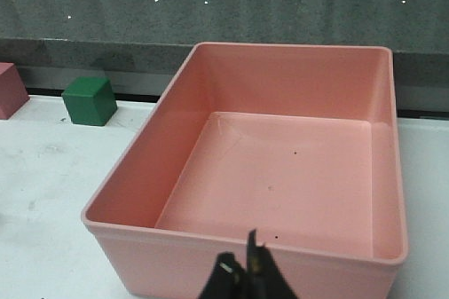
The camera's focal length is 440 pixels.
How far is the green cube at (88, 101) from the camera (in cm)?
59.0
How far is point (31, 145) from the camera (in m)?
0.59
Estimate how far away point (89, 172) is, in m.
0.54
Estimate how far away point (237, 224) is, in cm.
45.2
